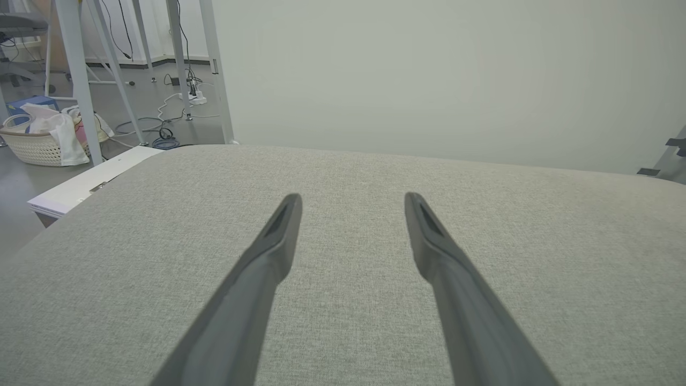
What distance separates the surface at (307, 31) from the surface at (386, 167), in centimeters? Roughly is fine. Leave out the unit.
37
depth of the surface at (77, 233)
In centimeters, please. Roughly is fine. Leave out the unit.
27
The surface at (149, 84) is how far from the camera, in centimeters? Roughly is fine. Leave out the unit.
209
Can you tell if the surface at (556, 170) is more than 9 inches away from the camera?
Yes
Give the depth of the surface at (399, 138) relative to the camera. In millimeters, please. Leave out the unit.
687
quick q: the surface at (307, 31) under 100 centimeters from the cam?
Yes
